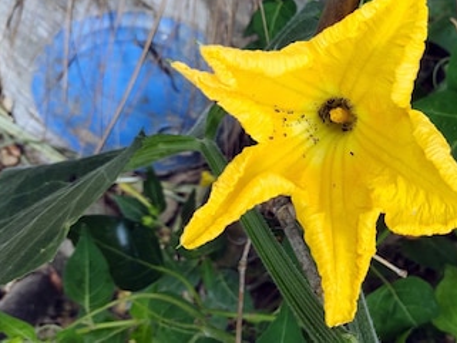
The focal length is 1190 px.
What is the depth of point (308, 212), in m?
0.527
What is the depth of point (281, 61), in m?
0.498
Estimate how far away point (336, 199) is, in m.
0.538
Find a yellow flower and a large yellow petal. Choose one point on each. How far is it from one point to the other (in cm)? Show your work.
Yellow flower: pixel (340, 141), depth: about 55.8 cm
Large yellow petal: pixel (338, 224), depth: about 52.7 cm
Difference across the image: about 3.6 cm
Depth difference = 55.8 - 52.7 = 3.1 cm
Straight-line distance = sqrt(difference across the image^2 + depth difference^2) = sqrt(3.6^2 + 3.1^2) = 4.8 cm
